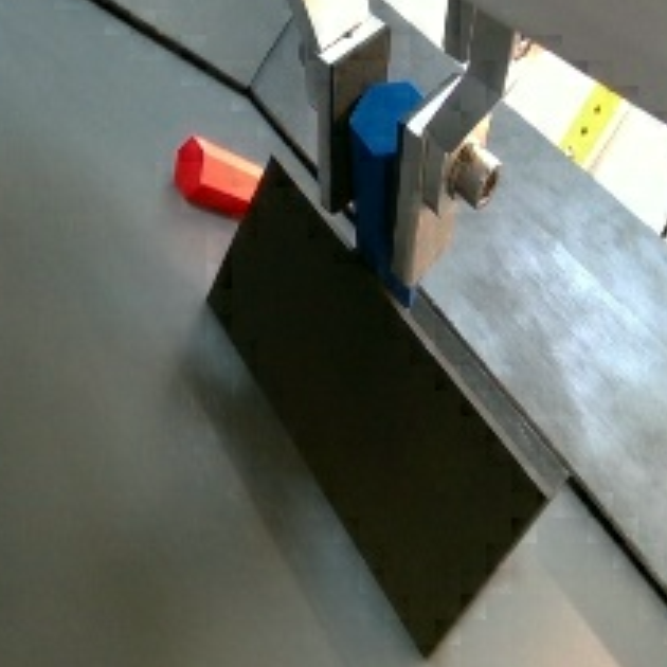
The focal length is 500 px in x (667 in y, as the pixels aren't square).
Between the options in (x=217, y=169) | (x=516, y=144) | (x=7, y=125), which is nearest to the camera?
(x=7, y=125)

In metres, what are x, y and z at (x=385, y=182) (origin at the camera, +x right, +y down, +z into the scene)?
(0.014, -0.030, 0.133)

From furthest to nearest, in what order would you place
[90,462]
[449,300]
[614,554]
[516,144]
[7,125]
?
[516,144], [449,300], [614,554], [7,125], [90,462]

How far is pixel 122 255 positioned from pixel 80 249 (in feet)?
0.049

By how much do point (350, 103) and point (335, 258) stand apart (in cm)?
3.7

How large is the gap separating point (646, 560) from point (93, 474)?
0.324 m

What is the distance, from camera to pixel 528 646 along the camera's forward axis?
0.173m

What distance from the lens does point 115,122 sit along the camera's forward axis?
24.5 cm

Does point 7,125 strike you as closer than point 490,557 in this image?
No

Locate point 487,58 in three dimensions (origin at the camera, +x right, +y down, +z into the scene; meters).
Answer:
(0.031, -0.042, 0.098)

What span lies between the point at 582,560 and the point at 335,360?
186mm

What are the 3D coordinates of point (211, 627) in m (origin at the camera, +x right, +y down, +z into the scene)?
(-0.025, 0.045, 0.104)

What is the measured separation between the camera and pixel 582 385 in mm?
353

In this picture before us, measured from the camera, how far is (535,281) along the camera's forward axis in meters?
0.393

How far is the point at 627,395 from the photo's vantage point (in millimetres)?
349

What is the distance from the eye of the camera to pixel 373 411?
5.86 inches

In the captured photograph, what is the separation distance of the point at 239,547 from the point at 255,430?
1.50 inches

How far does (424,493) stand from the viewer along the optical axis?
0.139 metres

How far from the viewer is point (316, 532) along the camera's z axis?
0.470ft

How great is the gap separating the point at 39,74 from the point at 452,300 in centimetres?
28.7

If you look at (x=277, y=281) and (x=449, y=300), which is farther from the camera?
(x=449, y=300)

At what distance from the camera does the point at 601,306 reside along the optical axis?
38.1cm

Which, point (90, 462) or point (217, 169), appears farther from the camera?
point (217, 169)
